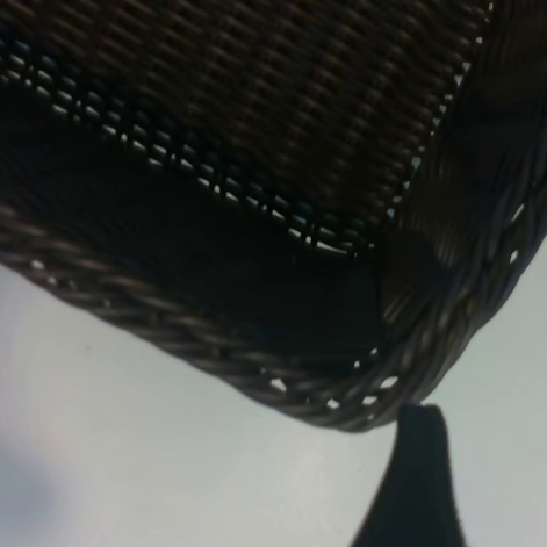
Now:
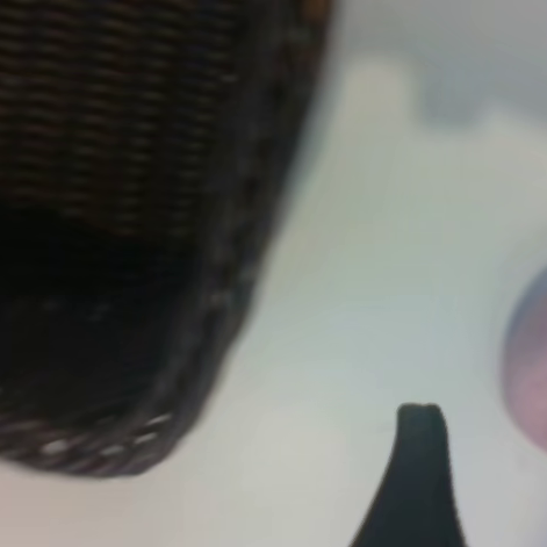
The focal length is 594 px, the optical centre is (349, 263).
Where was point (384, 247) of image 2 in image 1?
[541, 293]
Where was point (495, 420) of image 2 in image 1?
out of view
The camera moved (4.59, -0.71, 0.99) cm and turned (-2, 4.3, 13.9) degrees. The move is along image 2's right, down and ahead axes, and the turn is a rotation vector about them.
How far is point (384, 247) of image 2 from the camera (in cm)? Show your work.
Match in image 1: (541, 293)
Lens distortion: small
Corrected for the turn = (541, 293) rotated by (2, -4.3, -13.9) degrees = (492, 231)
Parallax in x = 492 - 384 = 108 px
Pixels from centre = 492 - 349 = 143 px
Depth = (focal length × move right - pixels from centre × move ahead) / parallax = (594 × 4.59 - 143 × 0.99) / 108 = (2726.46 - 141.57) / 108 = 2584.89 / 108 = 23.9 cm
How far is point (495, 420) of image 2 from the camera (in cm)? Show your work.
Match in image 1: out of view, so can't triangulate
Depth by eye ≈ 25.4 cm
